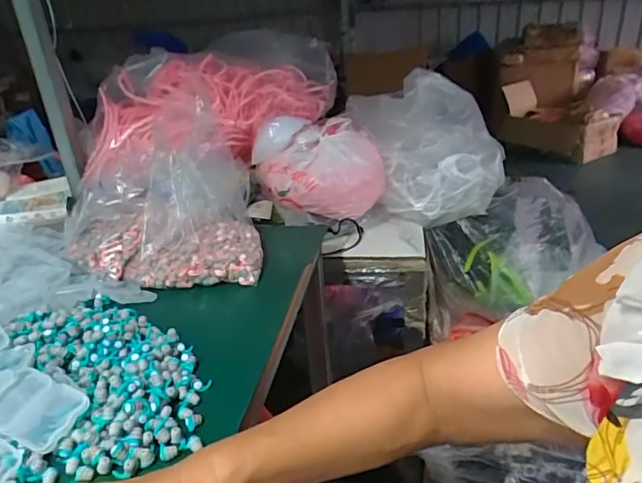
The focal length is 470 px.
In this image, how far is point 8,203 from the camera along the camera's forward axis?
2.837ft

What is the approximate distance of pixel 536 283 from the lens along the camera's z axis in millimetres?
911

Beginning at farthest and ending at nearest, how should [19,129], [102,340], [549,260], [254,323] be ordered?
[19,129]
[549,260]
[254,323]
[102,340]

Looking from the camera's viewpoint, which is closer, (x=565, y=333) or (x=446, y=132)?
(x=565, y=333)

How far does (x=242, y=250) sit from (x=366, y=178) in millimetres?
356

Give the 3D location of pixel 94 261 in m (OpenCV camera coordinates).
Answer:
(-0.331, 0.029, 0.685)

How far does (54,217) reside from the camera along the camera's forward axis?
2.801ft

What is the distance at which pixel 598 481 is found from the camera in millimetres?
258

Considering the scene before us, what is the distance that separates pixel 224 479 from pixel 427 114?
2.889 ft

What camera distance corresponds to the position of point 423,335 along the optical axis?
0.939 meters

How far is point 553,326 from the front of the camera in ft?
0.941

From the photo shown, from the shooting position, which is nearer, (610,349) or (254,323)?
(610,349)

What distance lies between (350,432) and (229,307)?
388 mm

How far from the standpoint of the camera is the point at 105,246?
0.689m

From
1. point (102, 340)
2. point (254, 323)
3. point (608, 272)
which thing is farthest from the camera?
point (254, 323)

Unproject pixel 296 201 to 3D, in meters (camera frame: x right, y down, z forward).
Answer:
(-0.046, -0.077, 0.900)

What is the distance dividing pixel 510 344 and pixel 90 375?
16.35 inches

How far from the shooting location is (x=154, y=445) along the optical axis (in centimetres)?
40.8

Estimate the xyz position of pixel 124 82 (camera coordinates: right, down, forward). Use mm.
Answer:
(-384, -310, 917)

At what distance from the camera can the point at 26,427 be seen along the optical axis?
0.418 m

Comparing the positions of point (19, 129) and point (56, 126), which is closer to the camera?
point (56, 126)

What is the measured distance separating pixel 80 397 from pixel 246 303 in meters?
0.311

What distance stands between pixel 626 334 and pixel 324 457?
0.214 m
